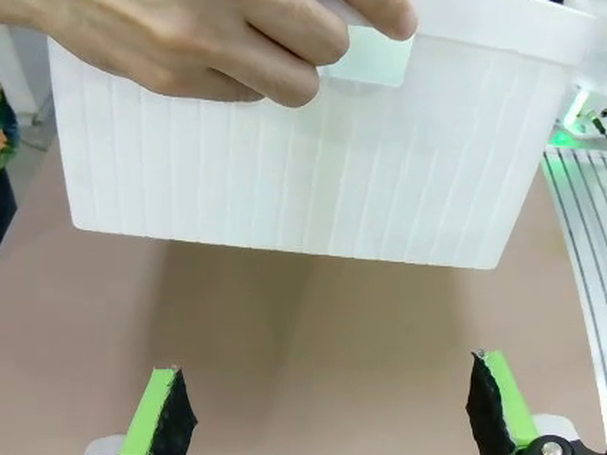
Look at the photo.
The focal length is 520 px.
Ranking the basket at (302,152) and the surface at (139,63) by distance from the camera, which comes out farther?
basket at (302,152)
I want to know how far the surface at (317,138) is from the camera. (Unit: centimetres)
25.7
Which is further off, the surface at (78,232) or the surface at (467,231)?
surface at (78,232)
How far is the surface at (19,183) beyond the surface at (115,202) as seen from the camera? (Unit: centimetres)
152.0
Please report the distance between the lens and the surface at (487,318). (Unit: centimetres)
45.6
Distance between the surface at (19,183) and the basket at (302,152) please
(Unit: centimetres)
190.3
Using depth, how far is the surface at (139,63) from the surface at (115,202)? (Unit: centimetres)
14.9
